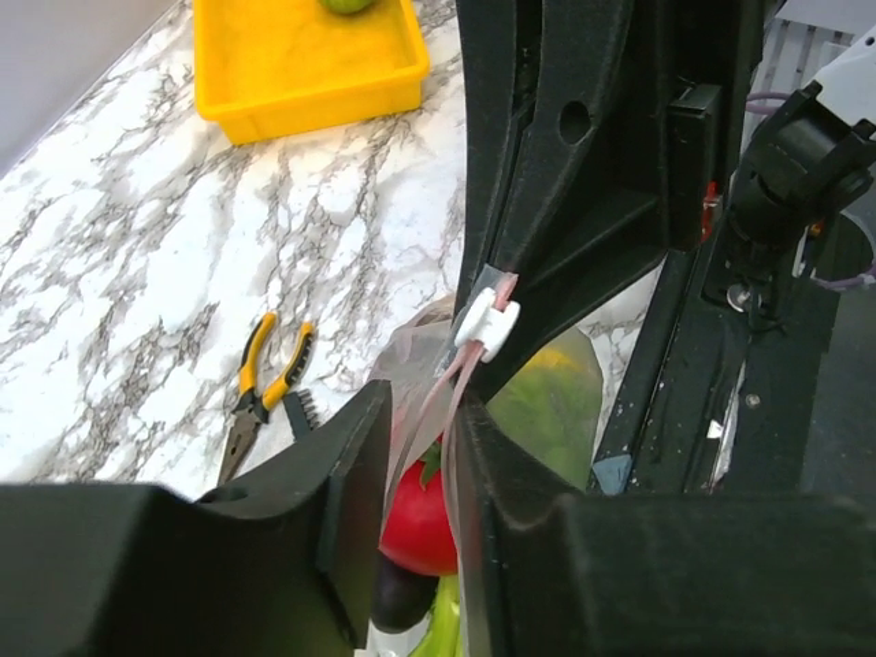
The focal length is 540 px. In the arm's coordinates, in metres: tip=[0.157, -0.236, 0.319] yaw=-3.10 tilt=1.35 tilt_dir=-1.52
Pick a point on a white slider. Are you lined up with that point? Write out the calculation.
White slider: at (489, 327)
Where the gripper would land if it went straight down: (421, 411)
Gap right in the picture: about 0.020 m
Gap up in the picture: about 0.015 m
Picture right, in the arm's axes = (cos(yaw), sin(yaw)) = (cos(-3.10), sin(-3.10)) = (-0.999, -0.042)
Picture up, in the arm's axes = (-sin(yaw), cos(yaw)) = (0.042, -0.999)
Move = gap right * picture right + gap up * picture up = 0.020 * (-0.999, -0.042) + 0.015 * (0.042, -0.999) = (-0.019, -0.016) m
New position = tip + move = (0.157, -0.236) + (-0.019, -0.016) = (0.138, -0.252) m
Distance to move = sqrt((-0.019)^2 + (-0.016)^2) = 0.025 m
Lined up (within 0.02 m)? 0.025 >= 0.02, so no
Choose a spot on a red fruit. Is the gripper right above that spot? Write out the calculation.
Red fruit: at (418, 526)
Where the gripper would land if it went straight down: (421, 411)
Gap right in the picture: about -0.010 m
Gap up in the picture: about -0.019 m
Picture right, in the arm's axes = (cos(yaw), sin(yaw)) = (cos(-3.10), sin(-3.10)) = (-0.999, -0.042)
Picture up, in the arm's axes = (-sin(yaw), cos(yaw)) = (0.042, -0.999)
Move = gap right * picture right + gap up * picture up = -0.010 * (-0.999, -0.042) + (-0.019) * (0.042, -0.999) = (0.009, 0.019) m
New position = tip + move = (0.157, -0.236) + (0.009, 0.019) = (0.166, -0.217) m
Distance to move = sqrt(0.009^2 + 0.019^2) = 0.021 m
Lined up (within 0.02 m)? 0.021 >= 0.02, so no
